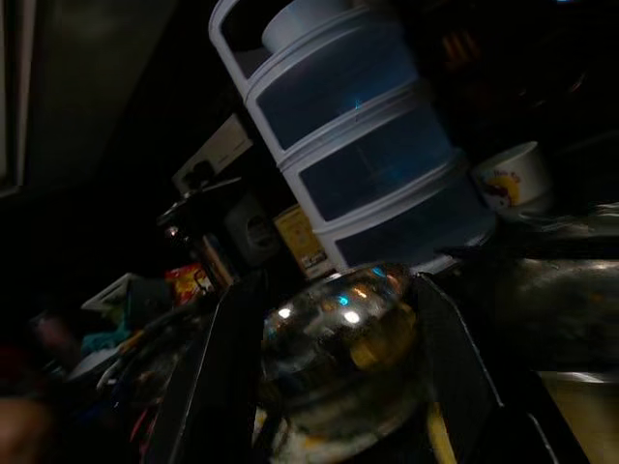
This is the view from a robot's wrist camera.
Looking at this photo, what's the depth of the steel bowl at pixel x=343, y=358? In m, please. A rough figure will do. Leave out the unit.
0.25
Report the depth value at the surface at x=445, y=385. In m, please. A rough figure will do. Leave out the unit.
0.09
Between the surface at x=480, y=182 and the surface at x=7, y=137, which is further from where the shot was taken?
surface at x=7, y=137
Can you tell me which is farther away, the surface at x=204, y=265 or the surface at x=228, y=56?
surface at x=204, y=265
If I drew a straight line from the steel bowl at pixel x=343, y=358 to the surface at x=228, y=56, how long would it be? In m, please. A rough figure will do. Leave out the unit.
0.47
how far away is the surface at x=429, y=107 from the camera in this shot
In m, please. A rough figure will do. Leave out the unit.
0.51
